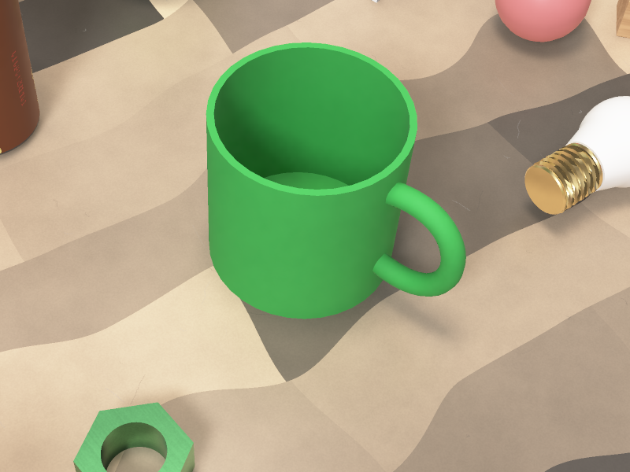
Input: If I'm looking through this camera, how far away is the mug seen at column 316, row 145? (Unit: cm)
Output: 50
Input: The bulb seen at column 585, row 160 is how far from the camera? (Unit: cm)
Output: 49
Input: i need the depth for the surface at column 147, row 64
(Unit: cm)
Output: 56
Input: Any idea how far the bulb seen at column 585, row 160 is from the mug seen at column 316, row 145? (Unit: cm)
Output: 12
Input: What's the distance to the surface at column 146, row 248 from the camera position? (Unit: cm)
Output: 48
